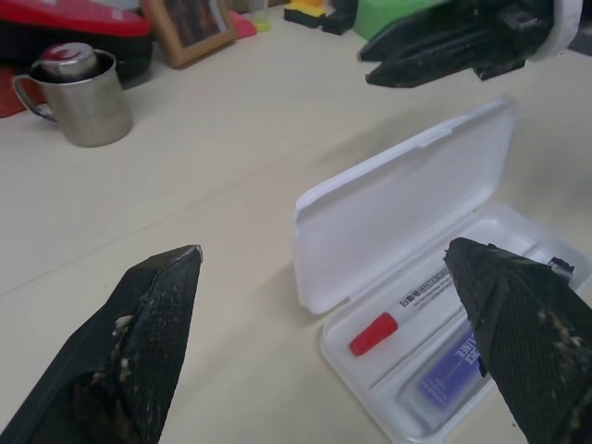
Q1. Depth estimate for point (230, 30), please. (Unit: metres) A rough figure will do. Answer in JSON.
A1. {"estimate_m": 0.56}

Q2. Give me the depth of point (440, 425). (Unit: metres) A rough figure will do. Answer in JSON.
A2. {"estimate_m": 0.20}

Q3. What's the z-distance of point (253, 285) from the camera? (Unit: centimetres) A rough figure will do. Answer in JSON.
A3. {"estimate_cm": 26}

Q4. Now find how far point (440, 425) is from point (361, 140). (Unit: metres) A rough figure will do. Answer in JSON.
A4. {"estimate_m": 0.28}

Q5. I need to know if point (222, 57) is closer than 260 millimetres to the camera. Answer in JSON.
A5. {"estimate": false}

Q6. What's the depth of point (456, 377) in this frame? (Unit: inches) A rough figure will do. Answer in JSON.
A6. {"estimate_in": 8}

